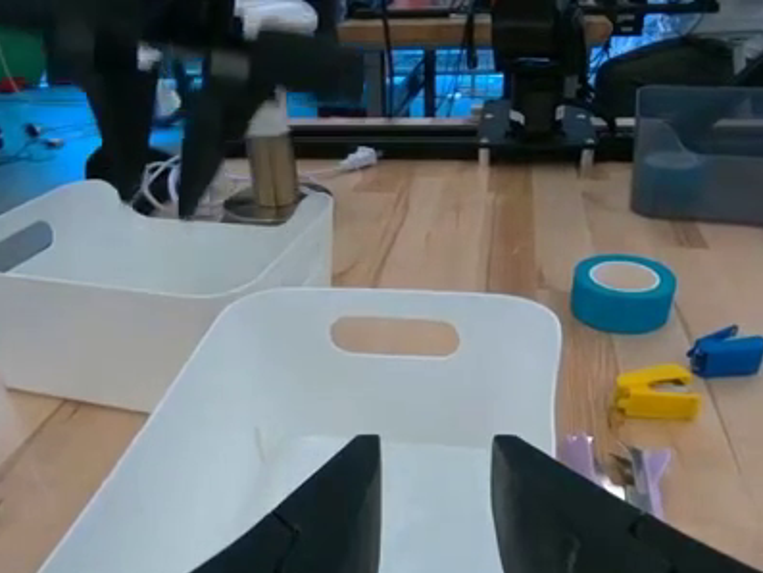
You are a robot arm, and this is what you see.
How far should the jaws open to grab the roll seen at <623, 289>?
The breadth of the roll seen at <623, 289> is about 5.7 centimetres.
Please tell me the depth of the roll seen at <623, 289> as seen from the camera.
In camera coordinates, the roll seen at <623, 289> has a depth of 38.2 centimetres.
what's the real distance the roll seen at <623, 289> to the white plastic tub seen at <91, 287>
The distance of the roll seen at <623, 289> from the white plastic tub seen at <91, 287> is about 29.8 centimetres.
